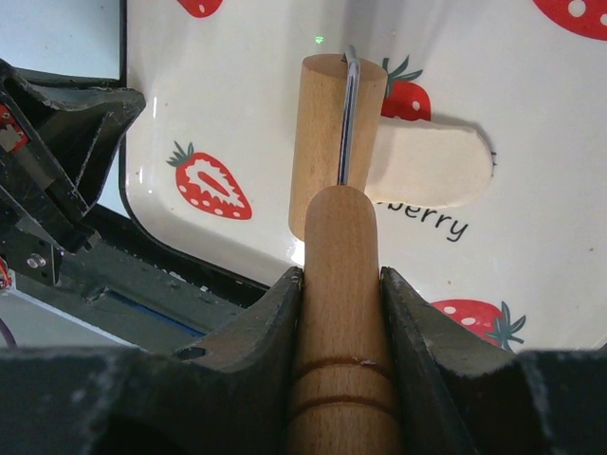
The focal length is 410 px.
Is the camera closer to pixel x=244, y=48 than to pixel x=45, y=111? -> no
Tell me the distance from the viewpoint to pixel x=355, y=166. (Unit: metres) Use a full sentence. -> Judging by eye, pixel x=355, y=166 is 0.201m from the camera.
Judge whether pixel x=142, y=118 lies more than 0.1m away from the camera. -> yes
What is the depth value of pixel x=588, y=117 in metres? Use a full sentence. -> From the viewpoint of this photo, pixel x=588, y=117 is 0.196m away.
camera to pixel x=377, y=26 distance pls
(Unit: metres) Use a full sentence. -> The depth of pixel x=377, y=26 is 0.208m.
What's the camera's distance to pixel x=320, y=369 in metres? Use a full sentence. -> The distance from the camera to pixel x=320, y=369 comes out to 0.102m.
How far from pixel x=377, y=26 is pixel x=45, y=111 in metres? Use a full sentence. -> The Euclidean distance from pixel x=45, y=111 to pixel x=377, y=26 measures 0.157m.
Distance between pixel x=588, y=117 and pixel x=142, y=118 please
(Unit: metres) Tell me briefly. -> Straight-line distance, pixel x=588, y=117 to pixel x=142, y=118: 0.265m.
